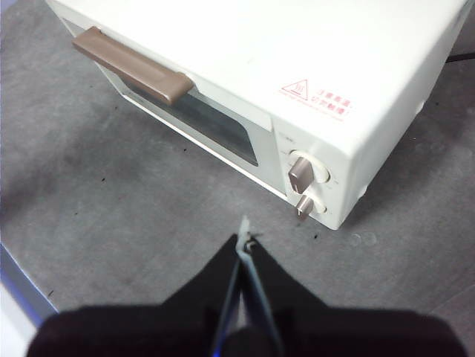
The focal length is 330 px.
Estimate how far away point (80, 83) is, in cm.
56.5
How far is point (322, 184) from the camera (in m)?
0.276
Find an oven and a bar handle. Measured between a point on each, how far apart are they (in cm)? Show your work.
Oven: pixel (297, 67), depth ~ 24.4 cm
Bar handle: pixel (130, 65), depth ~ 28.6 cm
Gap across the image ~ 13.6 cm
Depth gap = 28.6 - 24.4 = 4.2 cm
Straight-line distance = sqrt(gap across the image**2 + depth gap**2) = sqrt(13.6**2 + 4.2**2) = 14.2 cm
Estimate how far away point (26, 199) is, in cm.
48.5
